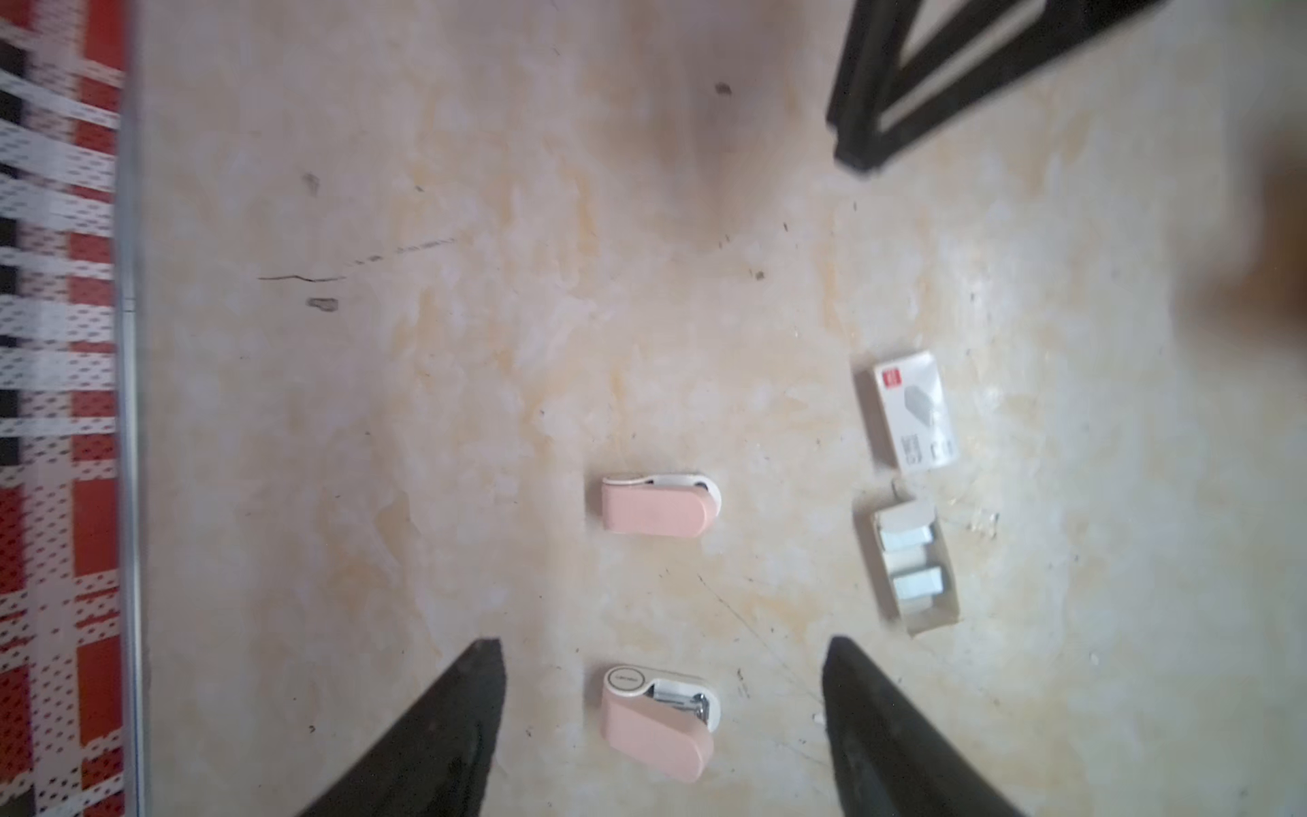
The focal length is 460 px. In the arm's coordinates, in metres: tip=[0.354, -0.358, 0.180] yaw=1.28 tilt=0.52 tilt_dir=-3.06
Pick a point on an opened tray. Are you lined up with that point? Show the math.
Opened tray: at (931, 617)
Where the gripper would land: (718, 505)
Error right in the picture ≈ 0.112 m
Error up in the picture ≈ -0.053 m
Picture right, in the arm's axes = (cos(yaw), sin(yaw)) = (cos(1.28), sin(1.28)) = (0.287, 0.958)
Picture up, in the arm's axes = (-sin(yaw), cos(yaw)) = (-0.958, 0.287)
Move = error right × picture right + error up × picture up = 0.112 × (0.287, 0.958) + (-0.053) × (-0.958, 0.287) = (0.083, 0.092) m
Target = tip + move = (0.354, -0.358) + (0.083, 0.092) = (0.437, -0.266) m
Length of the move = √(0.083² + 0.092²) = 0.124 m
Lined up (within 0.02 m)? 0.124 ≥ 0.02, so no
